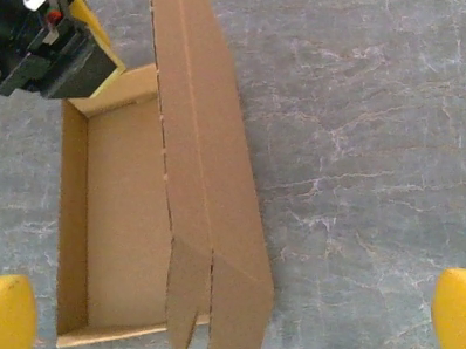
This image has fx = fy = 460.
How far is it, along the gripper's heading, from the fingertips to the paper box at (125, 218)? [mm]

231 mm

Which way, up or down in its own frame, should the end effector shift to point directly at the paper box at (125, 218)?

down

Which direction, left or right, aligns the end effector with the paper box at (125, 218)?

left

